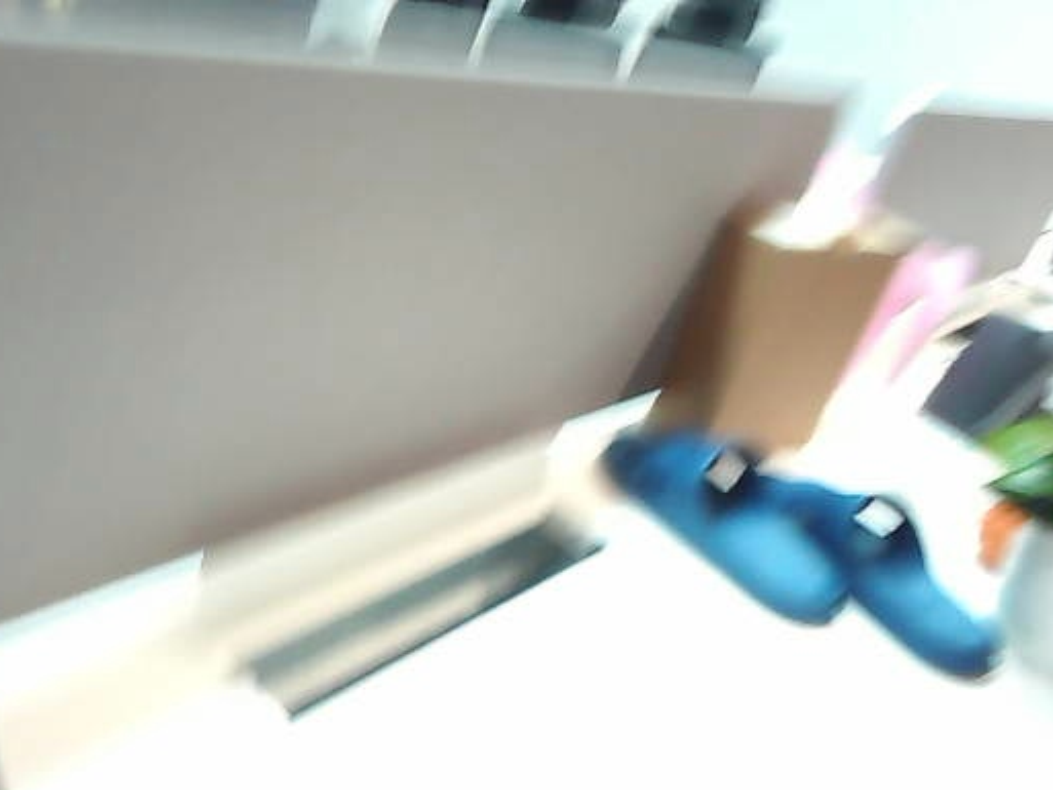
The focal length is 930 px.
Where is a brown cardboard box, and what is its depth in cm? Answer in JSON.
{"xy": [781, 306], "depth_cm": 88.2}
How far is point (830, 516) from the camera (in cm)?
81.6
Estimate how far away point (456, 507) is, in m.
0.775
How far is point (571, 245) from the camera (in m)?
0.731
